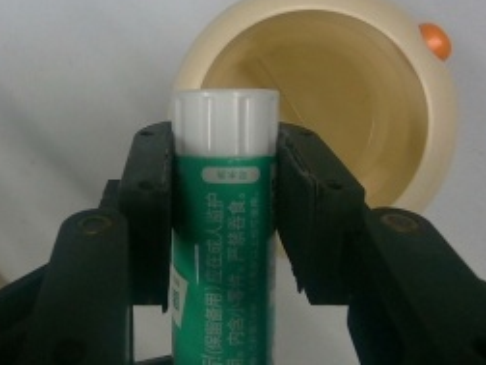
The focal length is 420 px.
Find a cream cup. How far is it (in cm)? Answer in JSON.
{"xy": [317, 95], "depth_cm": 23.4}
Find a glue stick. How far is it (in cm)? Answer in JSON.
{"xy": [222, 221], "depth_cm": 8.9}
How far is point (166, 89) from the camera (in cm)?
25.5
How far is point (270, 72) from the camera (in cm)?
23.9
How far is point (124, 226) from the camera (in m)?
0.071
